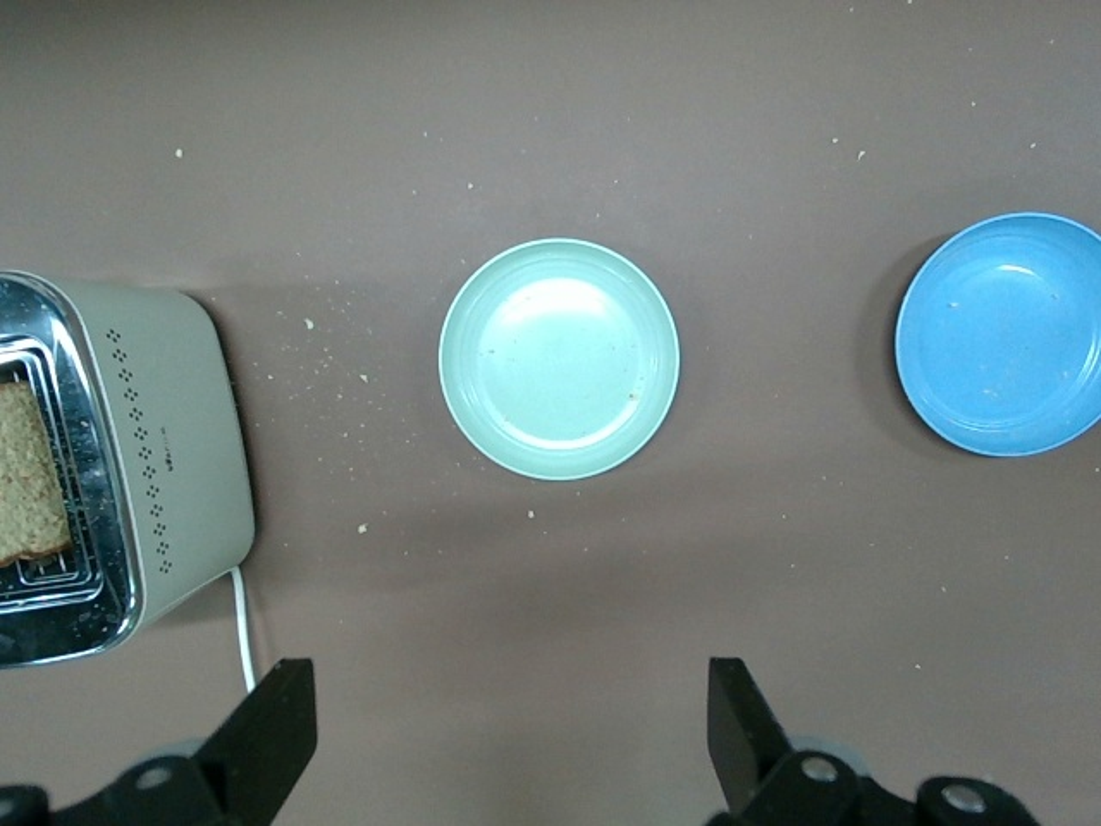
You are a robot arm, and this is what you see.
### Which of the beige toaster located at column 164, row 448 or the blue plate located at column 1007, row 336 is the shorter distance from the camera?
the beige toaster

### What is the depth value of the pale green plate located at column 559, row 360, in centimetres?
56.6 centimetres

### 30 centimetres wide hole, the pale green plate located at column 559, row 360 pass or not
yes

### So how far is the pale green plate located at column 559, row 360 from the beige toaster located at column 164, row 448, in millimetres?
303 millimetres

